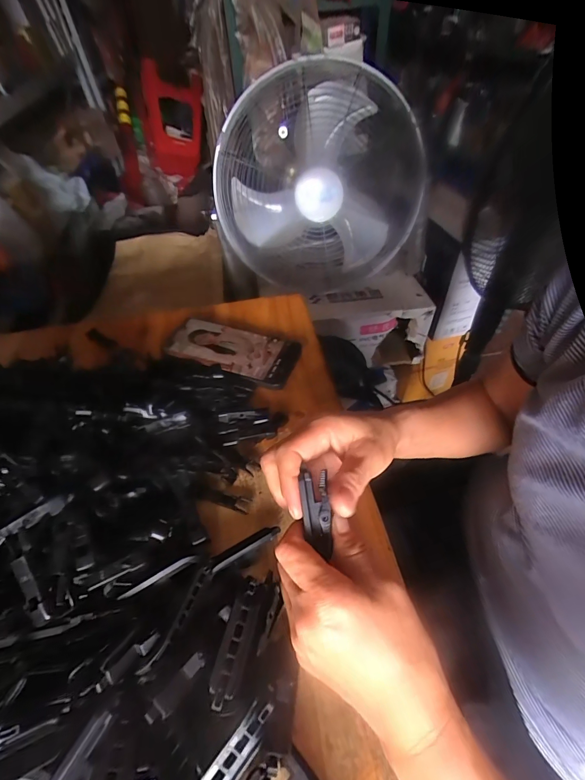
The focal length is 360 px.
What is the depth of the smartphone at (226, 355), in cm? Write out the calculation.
Edges: (171, 336), (294, 367)
Physical span parallel to the image plane ≈ 15.7 cm
Span in the image = √((294 − 171)² + (367 − 336)²) = 127 px
Distance from the camera = focal length × physical span ÷ span in the image = 360 × 15.7 ÷ 127 = 44.5 cm
